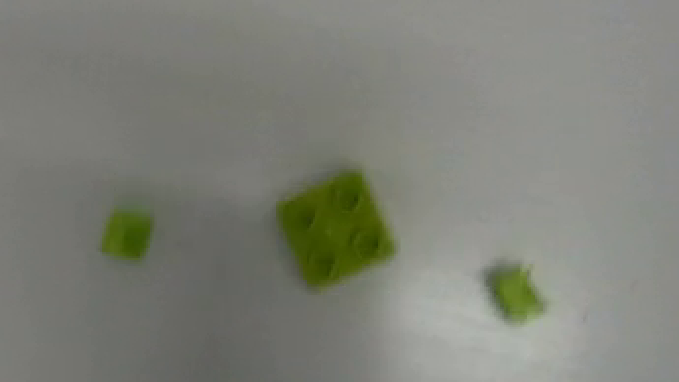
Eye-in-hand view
Question: Which side of the tiny yellow-green lego seen at (516, 300), left or right from the camera's view, can a gripper come in from sideways with no risk of bumping the small yellow-green plastic brick seen at (333, 225)?
Answer: right

Question: If the picture loses rows of pixels from its top, does the tiny yellow-green lego seen at (516, 300) outlast the small yellow-green plastic brick seen at (333, 225)?
Answer: yes

Question: If a scanner moves across this frame left to right, which of the small yellow-green plastic brick seen at (333, 225) or the tiny yellow-green lego seen at (516, 300) gets scanned earlier?
Answer: the small yellow-green plastic brick

